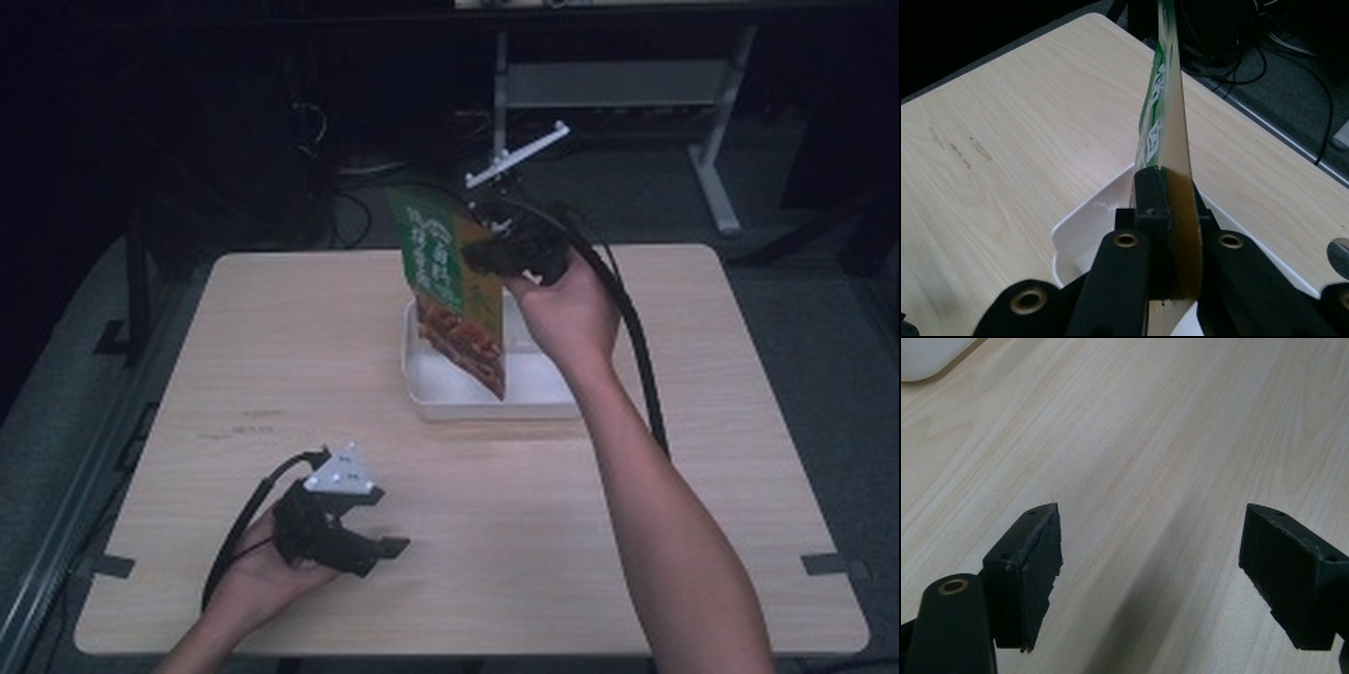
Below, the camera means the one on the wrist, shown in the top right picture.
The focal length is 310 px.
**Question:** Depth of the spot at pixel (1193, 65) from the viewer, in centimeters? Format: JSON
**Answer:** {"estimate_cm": 148.1}

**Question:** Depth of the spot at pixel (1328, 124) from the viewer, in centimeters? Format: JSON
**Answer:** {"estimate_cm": 130.4}

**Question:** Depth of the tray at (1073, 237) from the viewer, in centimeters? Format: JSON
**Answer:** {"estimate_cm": 29.0}

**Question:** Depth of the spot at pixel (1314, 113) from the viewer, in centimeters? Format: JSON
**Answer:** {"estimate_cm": 133.1}

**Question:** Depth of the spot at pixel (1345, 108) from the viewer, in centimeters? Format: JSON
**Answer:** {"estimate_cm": 135.1}

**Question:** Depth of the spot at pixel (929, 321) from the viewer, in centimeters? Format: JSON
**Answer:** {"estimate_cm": 30.1}

